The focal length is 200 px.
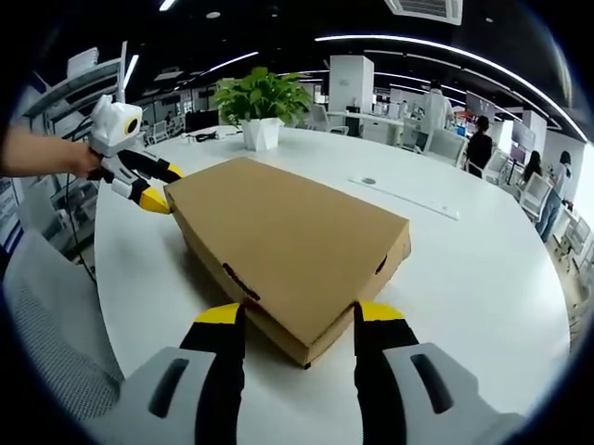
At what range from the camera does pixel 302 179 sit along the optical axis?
23.0 centimetres

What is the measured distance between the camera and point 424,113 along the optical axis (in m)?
1.845

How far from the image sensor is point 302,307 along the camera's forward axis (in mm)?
101

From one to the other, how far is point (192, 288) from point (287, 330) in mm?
177

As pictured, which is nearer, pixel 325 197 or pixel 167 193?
pixel 325 197

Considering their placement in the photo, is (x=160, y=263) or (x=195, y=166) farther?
(x=195, y=166)

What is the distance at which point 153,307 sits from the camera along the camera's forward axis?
0.583 feet

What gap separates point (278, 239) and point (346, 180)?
0.379 metres

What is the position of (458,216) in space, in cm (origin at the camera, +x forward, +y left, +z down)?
(34.8, -37.7, -0.7)

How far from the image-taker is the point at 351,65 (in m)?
4.176

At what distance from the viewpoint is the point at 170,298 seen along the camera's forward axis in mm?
193

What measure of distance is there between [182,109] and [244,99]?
6986 mm

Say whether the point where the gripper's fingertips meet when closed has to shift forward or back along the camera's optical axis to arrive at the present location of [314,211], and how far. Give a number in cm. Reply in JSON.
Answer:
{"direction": "forward", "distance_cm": 4.8}

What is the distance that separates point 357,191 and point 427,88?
7078 mm

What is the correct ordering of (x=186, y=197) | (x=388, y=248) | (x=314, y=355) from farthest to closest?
1. (x=186, y=197)
2. (x=388, y=248)
3. (x=314, y=355)

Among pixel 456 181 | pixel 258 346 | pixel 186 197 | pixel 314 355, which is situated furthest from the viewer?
pixel 456 181

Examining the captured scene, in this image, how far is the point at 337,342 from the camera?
6.37 inches

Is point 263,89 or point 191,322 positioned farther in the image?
point 263,89

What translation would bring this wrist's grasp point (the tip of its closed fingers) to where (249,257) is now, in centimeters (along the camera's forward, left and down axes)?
(0.5, 4.6, -2.9)

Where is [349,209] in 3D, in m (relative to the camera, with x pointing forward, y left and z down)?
(0.177, -0.048, -0.010)

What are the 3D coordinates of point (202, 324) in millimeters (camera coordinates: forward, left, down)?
(78, 47, 52)

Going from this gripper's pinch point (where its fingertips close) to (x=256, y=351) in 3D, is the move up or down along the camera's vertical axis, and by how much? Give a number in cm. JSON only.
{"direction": "down", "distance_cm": 7.2}

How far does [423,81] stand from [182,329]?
24.047 ft

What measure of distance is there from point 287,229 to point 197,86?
25.287ft

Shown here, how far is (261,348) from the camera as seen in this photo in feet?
0.517

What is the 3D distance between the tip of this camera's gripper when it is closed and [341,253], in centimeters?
3.7

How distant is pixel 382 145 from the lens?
35.08 inches
